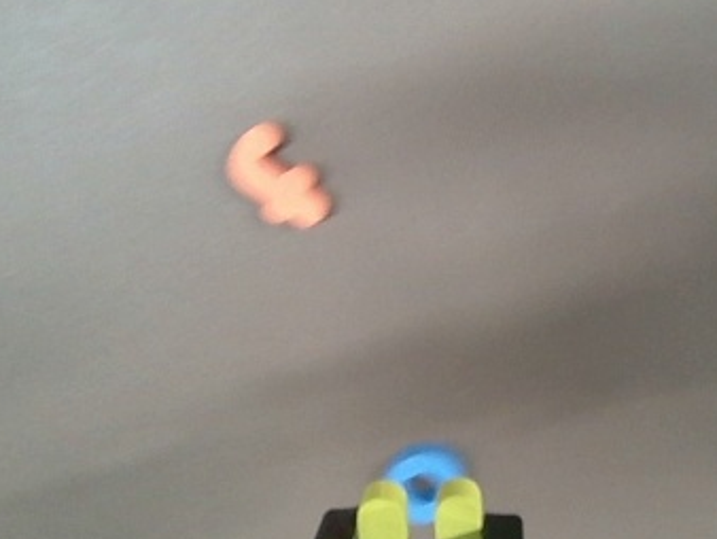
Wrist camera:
Operator: The spot at <228, 506>: how much farther than the spot at <266, 71>? Tell me briefly.
Robot: Estimated 3.9cm.
Operator: What is the distance between the spot at <228, 506> and the spot at <261, 304>, measured point to point? Tell me briefly.
Robot: approx 6.9cm
Operator: Looking at this photo, what's the depth of the spot at <440, 332>? Tell me briefly.
Robot: Looks like 25.2cm.
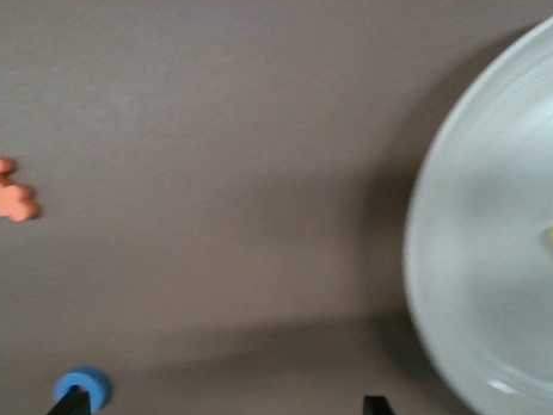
Operator: What is the distance between the spot at <340, 16> and the spot at <163, 320>, measured point to point? Tell me briefly.
Robot: approx 16.2cm
Operator: Looking at this photo, what's the depth of the spot at <118, 364>? Tell me briefly.
Robot: Looks like 22.8cm.
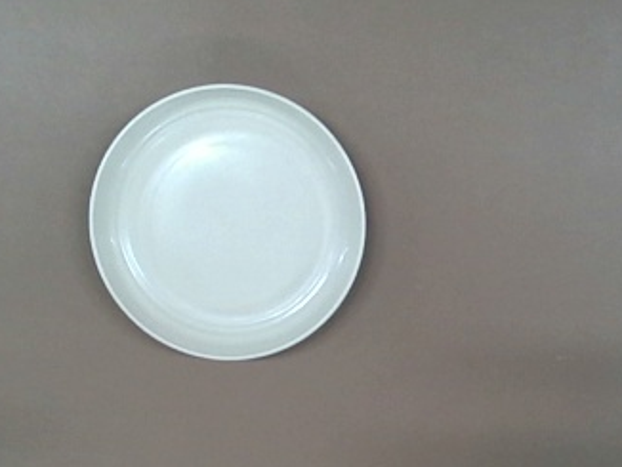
Operator: What is the distance between the spot at <325, 14> and the spot at <529, 401>, measured point to point? Tell me briefly.
Robot: approx 33.2cm
Operator: Looking at this photo, what's the depth of the spot at <502, 105>? Tell me briefly.
Robot: Looks like 55.4cm.
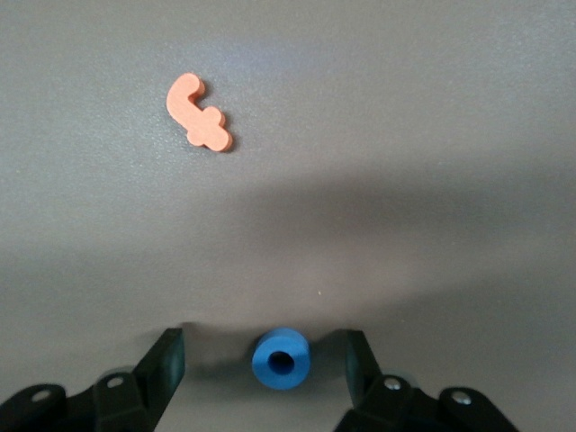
Operator: What is the distance between the spot at <265, 115> and the spot at <65, 62>, measured point to point? Tell me briefly.
Robot: approx 8.5cm
Operator: Looking at this photo, what's the depth of the spot at <547, 256>? Tell me briefly.
Robot: Looks like 14.3cm.
